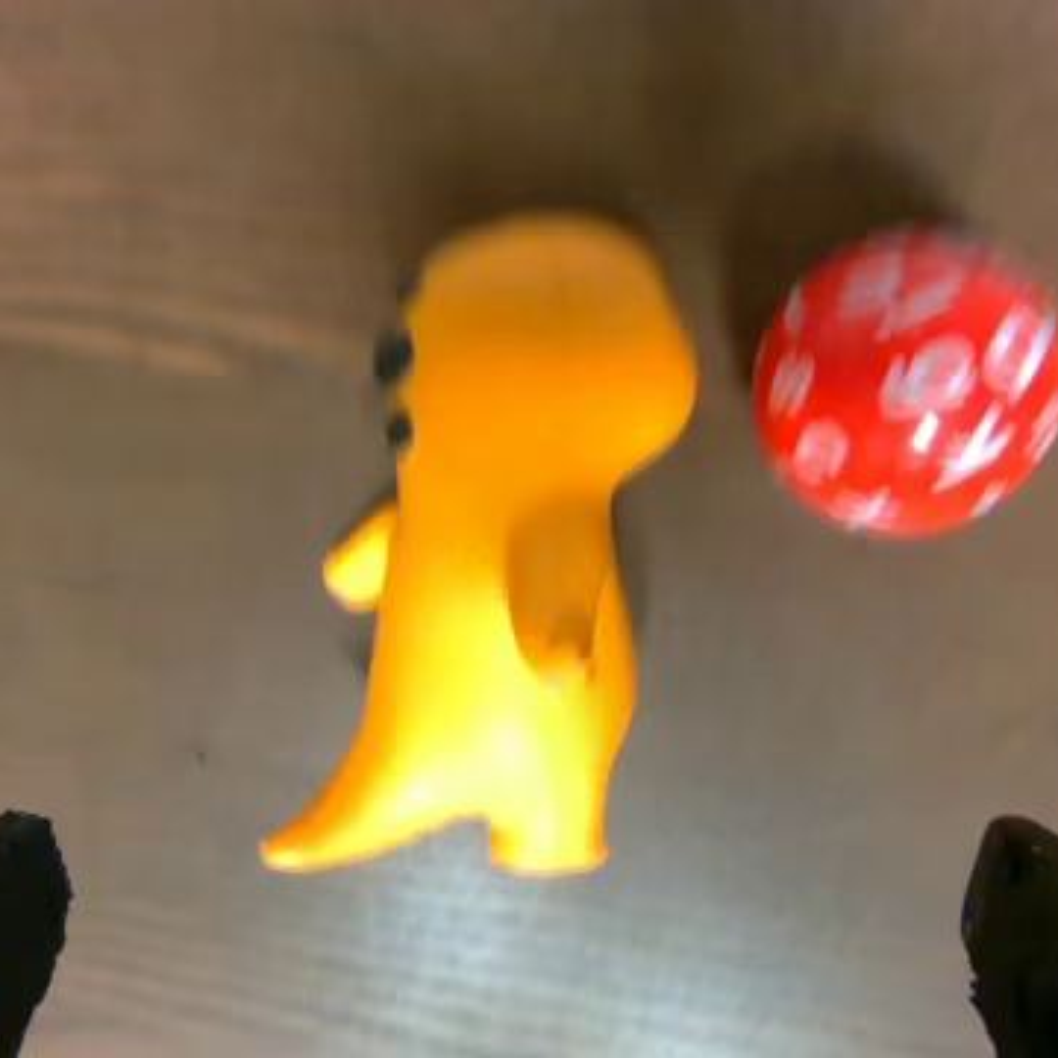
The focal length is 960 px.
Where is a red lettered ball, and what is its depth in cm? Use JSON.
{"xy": [912, 380], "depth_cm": 18.1}
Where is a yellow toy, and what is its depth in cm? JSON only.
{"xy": [539, 377], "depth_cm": 18.7}
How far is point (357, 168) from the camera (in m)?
0.250
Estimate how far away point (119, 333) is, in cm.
25.7
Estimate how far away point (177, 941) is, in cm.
26.1
